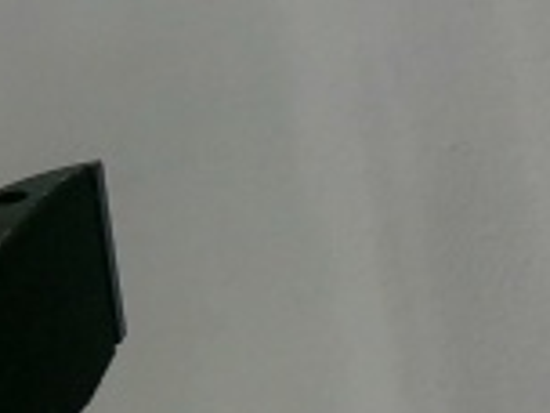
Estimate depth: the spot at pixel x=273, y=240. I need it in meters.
Around 0.243 meters.
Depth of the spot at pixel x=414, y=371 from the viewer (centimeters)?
I'd estimate 23.2 centimeters.
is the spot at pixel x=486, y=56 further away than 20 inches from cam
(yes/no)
no
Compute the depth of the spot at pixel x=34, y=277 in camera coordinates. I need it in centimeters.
That's 8.7 centimeters.
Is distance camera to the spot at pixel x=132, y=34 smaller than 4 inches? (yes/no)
no
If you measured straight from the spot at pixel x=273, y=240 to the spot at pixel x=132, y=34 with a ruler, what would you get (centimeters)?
Best guess: 8.0 centimeters.
